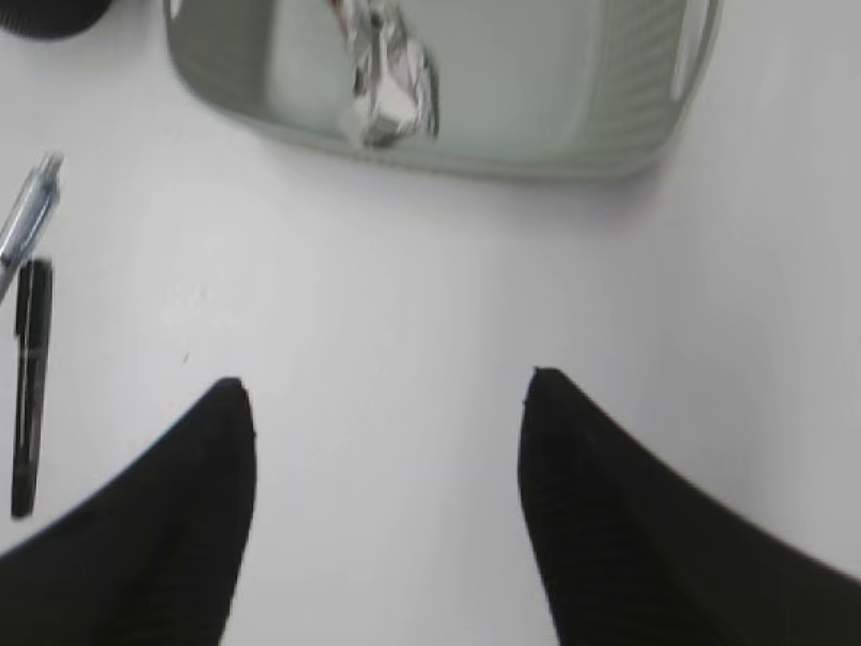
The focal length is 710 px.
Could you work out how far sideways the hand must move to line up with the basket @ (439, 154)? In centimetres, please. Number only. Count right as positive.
3
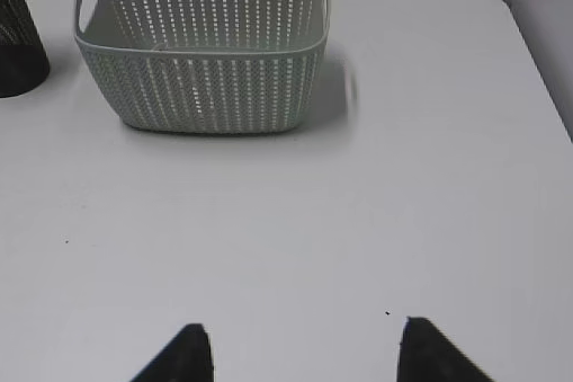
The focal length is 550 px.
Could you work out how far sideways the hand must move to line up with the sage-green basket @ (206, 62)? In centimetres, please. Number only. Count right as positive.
-7
